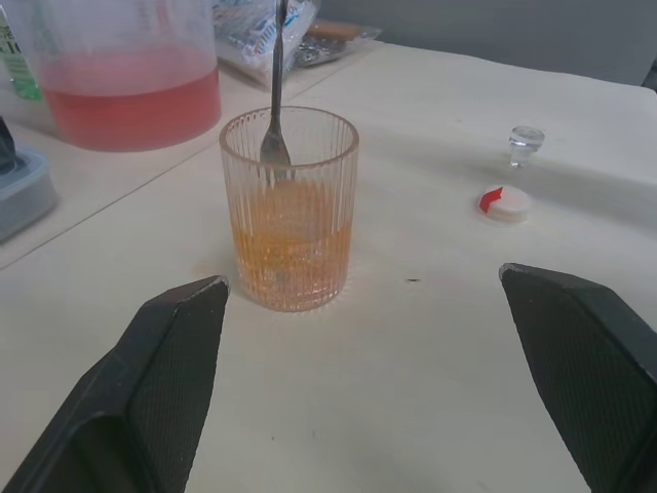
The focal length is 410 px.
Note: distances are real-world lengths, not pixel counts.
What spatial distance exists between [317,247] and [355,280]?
0.155 ft

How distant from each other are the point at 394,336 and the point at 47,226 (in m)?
0.253

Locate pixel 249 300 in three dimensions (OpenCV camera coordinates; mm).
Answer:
(-47, 32, 237)

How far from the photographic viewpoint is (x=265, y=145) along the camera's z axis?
22.7 cm

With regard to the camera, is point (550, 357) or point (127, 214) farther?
point (127, 214)

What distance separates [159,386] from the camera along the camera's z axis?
64mm

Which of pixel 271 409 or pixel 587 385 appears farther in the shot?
pixel 271 409

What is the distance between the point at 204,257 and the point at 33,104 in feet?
1.126

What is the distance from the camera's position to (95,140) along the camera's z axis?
361 mm

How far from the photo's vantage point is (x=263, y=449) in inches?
6.67

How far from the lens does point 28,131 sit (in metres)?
0.395

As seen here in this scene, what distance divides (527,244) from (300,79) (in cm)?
37.0

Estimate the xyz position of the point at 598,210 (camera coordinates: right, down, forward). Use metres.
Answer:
(0.209, -0.027, 0.313)

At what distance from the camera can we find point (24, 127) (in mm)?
402

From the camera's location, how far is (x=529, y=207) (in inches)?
11.99

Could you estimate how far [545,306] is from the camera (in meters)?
0.082

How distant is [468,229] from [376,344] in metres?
0.125

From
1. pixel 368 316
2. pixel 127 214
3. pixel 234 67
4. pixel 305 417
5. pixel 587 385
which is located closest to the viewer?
pixel 587 385

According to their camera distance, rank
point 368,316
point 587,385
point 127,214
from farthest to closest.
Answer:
point 127,214 → point 368,316 → point 587,385

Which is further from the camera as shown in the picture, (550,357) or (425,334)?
(425,334)

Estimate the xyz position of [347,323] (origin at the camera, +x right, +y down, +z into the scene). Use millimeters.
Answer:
(9, 43, 225)

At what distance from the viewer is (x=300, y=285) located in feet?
0.741

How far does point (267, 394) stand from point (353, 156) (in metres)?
0.122
